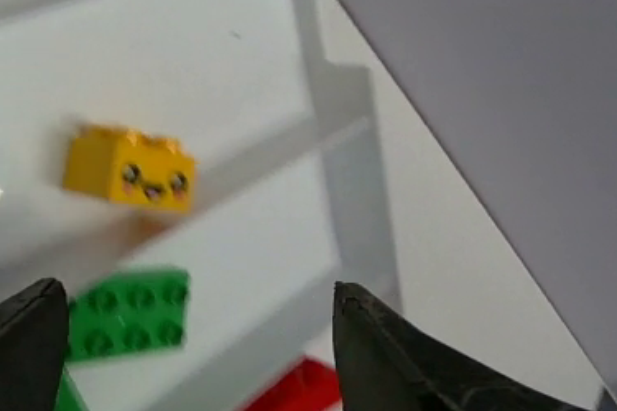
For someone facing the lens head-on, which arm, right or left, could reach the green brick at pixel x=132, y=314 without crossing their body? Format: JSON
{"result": "right"}

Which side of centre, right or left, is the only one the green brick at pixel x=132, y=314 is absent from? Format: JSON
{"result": "right"}

